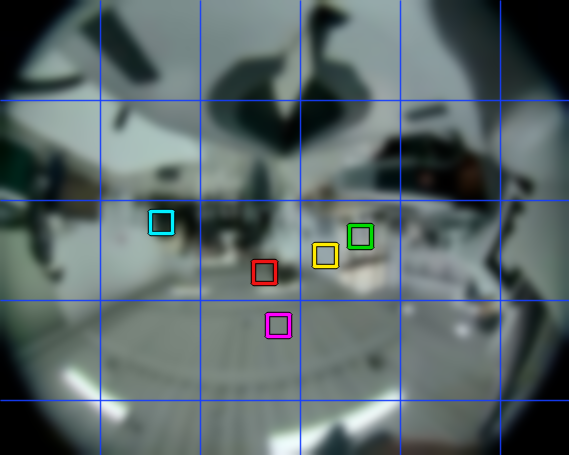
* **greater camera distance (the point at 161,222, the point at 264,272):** point at 264,272
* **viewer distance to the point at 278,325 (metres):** 2.25
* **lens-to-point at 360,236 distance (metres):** 5.65
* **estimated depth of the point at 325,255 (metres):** 5.02
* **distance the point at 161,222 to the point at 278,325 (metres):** 3.75
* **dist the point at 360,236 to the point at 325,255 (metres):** 2.08
